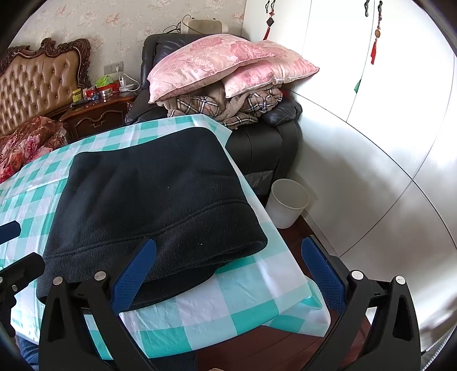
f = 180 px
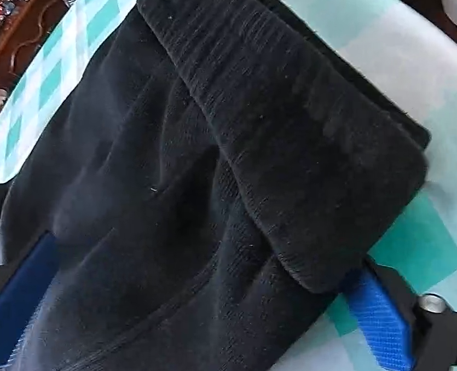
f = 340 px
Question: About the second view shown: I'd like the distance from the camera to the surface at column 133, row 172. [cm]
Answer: 18.0 cm

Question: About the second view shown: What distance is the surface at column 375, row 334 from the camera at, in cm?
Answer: 8.3 cm

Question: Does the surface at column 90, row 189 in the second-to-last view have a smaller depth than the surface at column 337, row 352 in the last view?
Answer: no

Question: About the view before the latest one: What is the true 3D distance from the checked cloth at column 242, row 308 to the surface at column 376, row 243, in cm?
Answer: 77.4 cm

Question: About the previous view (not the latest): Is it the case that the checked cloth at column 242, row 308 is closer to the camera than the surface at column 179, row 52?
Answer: yes

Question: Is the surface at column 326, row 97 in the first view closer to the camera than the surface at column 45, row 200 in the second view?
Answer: no

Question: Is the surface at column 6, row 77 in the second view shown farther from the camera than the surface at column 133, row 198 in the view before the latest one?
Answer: yes

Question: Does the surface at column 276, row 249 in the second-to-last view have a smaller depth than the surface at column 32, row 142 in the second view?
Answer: yes

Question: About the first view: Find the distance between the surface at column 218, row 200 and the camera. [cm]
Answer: 18.1 cm

